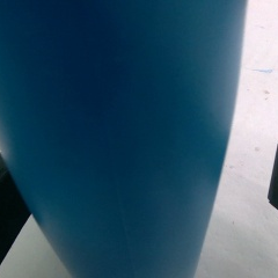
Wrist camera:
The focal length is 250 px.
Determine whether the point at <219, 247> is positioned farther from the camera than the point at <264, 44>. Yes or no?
no

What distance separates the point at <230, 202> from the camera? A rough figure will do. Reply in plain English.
Judging by eye, the point at <230, 202> is 13 centimetres from the camera.

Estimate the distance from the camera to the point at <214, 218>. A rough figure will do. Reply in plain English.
In camera coordinates, the point at <214, 218> has a depth of 12 centimetres.

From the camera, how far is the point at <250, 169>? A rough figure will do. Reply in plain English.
Along the camera's viewing axis, the point at <250, 169> is 14 centimetres out.

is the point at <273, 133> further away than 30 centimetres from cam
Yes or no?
no

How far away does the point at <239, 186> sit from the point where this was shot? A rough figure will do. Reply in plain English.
Relative to the camera, the point at <239, 186> sits at a depth of 13 centimetres.

